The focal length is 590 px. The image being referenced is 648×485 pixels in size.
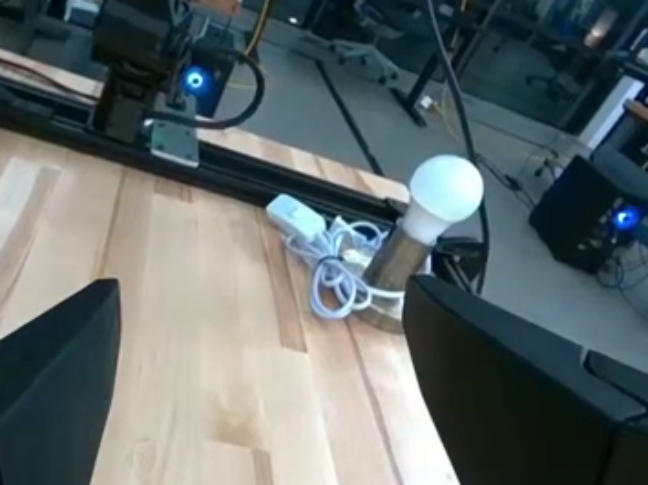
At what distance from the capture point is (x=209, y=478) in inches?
13.19

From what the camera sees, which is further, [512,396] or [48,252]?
[48,252]

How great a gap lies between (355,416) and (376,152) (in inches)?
123.25

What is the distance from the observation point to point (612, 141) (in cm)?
390.3

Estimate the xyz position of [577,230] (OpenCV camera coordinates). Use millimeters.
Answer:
(1290, -68, 3354)

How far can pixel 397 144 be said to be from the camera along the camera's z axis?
373.7 centimetres

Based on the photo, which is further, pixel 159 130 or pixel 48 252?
pixel 159 130

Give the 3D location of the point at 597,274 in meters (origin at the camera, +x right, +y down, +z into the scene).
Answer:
(1.420, 0.162, 3.449)

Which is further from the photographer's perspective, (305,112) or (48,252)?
(305,112)

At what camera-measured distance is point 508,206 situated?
3.785m

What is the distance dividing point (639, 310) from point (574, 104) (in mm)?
2544

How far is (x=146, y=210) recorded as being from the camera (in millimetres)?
518

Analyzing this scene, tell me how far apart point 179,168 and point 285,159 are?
18.0cm

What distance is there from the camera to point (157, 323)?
412 mm

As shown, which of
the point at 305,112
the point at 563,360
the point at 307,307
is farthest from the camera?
the point at 305,112

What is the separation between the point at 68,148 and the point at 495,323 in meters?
0.529

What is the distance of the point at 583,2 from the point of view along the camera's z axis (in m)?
4.942

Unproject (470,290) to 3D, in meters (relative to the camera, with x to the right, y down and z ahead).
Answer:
(0.147, 0.049, 0.655)

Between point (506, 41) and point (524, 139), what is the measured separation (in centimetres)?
80.6

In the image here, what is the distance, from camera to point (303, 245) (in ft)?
1.837

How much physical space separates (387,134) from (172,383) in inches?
142.57

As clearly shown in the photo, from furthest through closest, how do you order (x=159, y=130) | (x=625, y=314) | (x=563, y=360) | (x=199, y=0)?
(x=625, y=314) → (x=199, y=0) → (x=159, y=130) → (x=563, y=360)

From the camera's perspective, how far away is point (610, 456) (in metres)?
0.067
